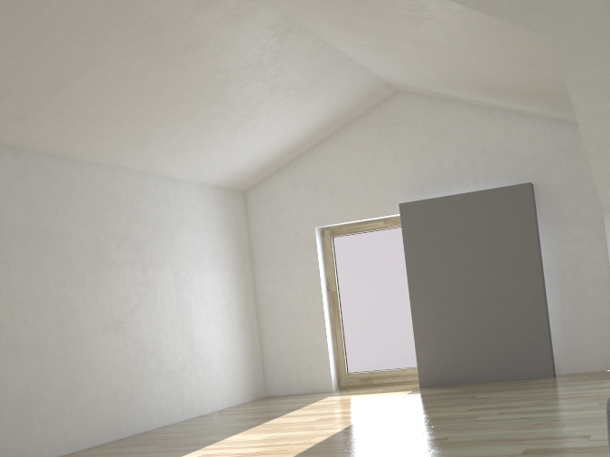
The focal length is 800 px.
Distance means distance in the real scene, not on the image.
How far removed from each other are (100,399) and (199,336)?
186 centimetres

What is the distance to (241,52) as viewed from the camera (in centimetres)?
762

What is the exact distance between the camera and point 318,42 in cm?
809

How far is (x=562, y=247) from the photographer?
9135mm

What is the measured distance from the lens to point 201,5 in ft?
21.9

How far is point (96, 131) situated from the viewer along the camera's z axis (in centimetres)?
779

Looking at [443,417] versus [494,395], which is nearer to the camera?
[443,417]

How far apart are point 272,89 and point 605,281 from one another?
4293 millimetres

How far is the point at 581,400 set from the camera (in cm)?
670

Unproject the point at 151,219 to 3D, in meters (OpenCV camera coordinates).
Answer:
(-1.68, -0.08, 9.05)

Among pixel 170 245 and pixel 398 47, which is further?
pixel 170 245

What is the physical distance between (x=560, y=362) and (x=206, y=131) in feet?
15.7

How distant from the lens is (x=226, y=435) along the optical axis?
7272 millimetres

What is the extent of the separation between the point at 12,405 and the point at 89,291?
1.44m

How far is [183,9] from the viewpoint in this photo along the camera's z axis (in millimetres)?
6624

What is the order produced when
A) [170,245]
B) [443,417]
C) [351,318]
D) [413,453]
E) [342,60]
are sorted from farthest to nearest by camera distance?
[351,318], [170,245], [342,60], [443,417], [413,453]

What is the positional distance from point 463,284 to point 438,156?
164cm

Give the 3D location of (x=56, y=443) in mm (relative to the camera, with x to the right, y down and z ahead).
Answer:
(-2206, 1926, 7255)

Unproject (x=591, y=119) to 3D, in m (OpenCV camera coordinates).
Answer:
(2.38, -0.91, 6.57)

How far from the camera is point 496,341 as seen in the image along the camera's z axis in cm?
909

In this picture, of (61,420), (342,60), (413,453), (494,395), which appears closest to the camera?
(413,453)

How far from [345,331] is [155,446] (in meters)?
3.88
